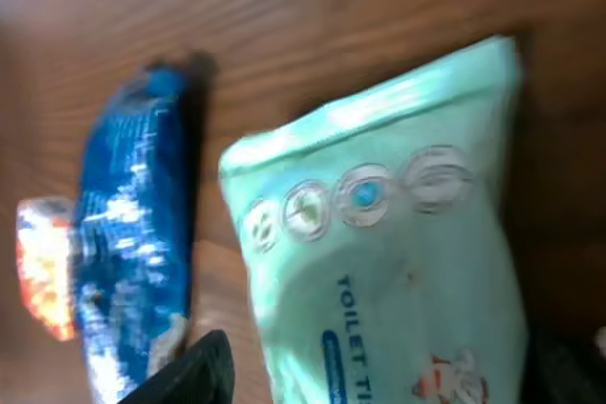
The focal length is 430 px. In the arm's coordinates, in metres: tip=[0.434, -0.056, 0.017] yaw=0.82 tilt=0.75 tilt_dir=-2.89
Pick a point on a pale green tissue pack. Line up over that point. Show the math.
Pale green tissue pack: pixel (381, 232)
Spot straight below the gripper: (363, 360)
Gap right in the picture: about 0.008 m
Gap up in the picture: about 0.029 m
Picture right, in the arm's axes = (cos(yaw), sin(yaw)) = (cos(0.82), sin(0.82)) = (0.682, 0.731)
Picture up, in the arm's axes = (-sin(yaw), cos(yaw)) = (-0.731, 0.682)
Move = gap right * picture right + gap up * picture up = 0.008 * (0.682, 0.731) + 0.029 * (-0.731, 0.682) = (-0.016, 0.026) m
New position = tip + move = (0.434, -0.056) + (-0.016, 0.026) = (0.418, -0.030) m
Length of the move = sqrt((-0.016)^2 + 0.026^2) = 0.031 m
Lined up to begin with (within 0.02 m)? 0.031 >= 0.02, so no
